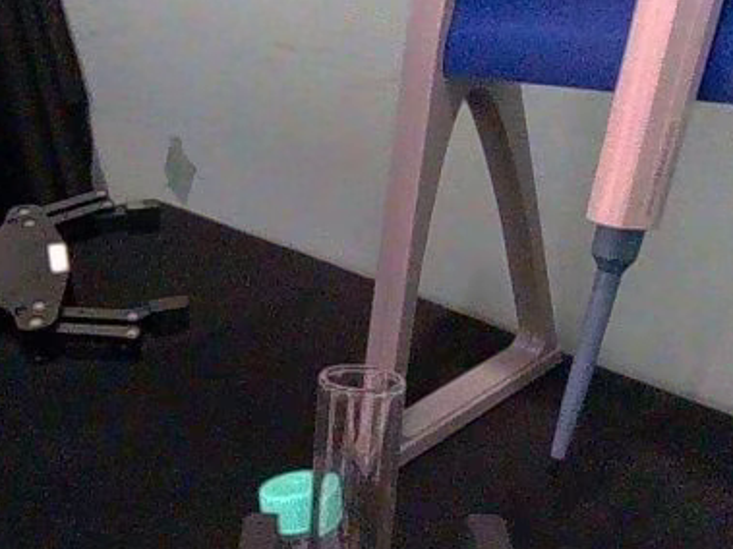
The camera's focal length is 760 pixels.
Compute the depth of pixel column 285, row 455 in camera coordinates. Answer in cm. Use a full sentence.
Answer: From the viewpoint of this photo, pixel column 285, row 455 is 43.1 cm away.
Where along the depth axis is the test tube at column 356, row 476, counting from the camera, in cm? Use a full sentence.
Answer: The test tube at column 356, row 476 has a depth from the camera of 16.1 cm.
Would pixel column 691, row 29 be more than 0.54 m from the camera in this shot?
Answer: No
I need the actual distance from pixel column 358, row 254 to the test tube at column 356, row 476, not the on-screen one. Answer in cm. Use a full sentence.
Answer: The distance of pixel column 358, row 254 from the test tube at column 356, row 476 is about 50.0 cm.
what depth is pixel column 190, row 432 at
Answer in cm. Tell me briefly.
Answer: Pixel column 190, row 432 is at a depth of 45.6 cm.
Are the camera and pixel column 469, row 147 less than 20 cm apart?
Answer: No
